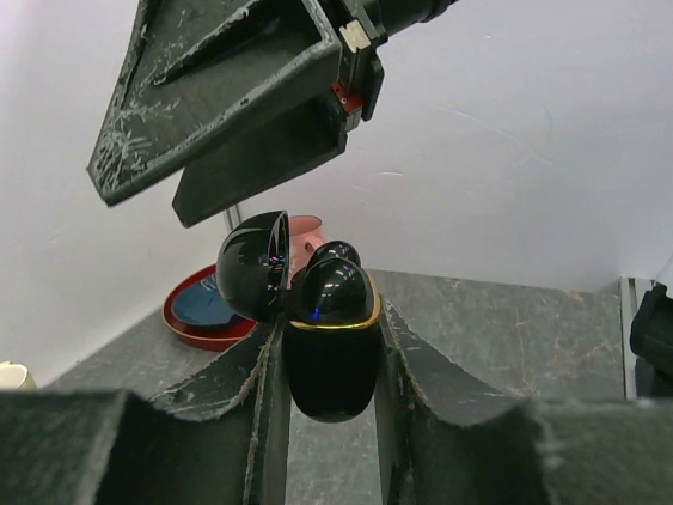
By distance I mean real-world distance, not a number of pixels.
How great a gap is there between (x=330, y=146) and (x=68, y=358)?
2.241 ft

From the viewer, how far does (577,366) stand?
54.7 cm

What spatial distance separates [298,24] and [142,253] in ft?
2.529

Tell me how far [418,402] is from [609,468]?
0.142ft

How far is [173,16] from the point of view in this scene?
136 mm

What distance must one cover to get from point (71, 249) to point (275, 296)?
715 millimetres

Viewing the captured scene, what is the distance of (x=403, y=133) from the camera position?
0.763 metres

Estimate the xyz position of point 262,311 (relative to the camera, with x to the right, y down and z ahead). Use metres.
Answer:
(-0.018, 0.014, 0.112)

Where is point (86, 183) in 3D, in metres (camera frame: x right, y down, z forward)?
(-0.388, -0.107, 0.726)

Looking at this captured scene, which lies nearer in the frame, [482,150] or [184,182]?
[184,182]

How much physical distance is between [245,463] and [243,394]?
0.014 meters

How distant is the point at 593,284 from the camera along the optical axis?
2.382 feet

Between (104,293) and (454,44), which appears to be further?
(104,293)

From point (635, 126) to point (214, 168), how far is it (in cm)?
62.3

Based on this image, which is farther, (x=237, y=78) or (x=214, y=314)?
(x=214, y=314)

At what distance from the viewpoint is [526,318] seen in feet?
2.133

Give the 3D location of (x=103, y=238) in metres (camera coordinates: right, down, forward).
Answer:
(-0.378, -0.022, 0.759)

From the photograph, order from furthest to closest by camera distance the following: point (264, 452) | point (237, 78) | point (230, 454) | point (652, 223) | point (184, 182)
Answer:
point (652, 223)
point (184, 182)
point (237, 78)
point (264, 452)
point (230, 454)

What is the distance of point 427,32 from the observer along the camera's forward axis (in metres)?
0.683

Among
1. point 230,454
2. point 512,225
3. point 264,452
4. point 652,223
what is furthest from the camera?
point 512,225

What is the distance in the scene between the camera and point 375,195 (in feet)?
2.737

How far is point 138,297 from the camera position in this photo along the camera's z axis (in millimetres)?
826

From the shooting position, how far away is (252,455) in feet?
0.228
